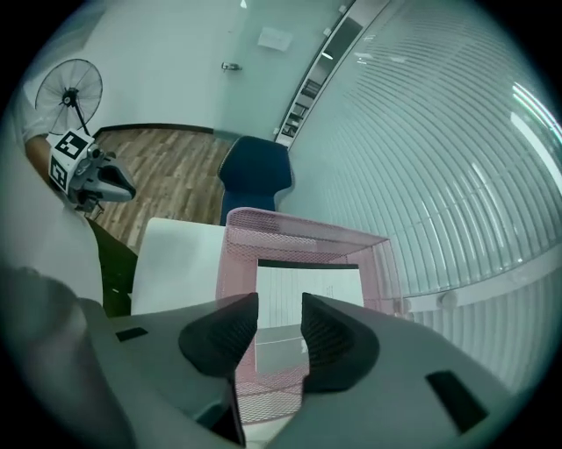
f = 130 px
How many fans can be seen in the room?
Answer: One fan
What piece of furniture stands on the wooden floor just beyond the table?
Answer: A dark blue chair stands just beyond the table.
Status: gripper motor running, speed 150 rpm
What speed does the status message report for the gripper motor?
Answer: The reported gripper motor speed is 150 rpm.
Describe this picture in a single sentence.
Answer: A fisheye view from a gripper shows its dark fingers over a pink mesh container on a white table, with a person holding another gripper device at the left and a room with a wooden floor and window blinds behind.
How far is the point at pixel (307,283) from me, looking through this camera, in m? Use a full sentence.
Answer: Relative to the camera, the point at pixel (307,283) sits at a depth of 0.186 metres.
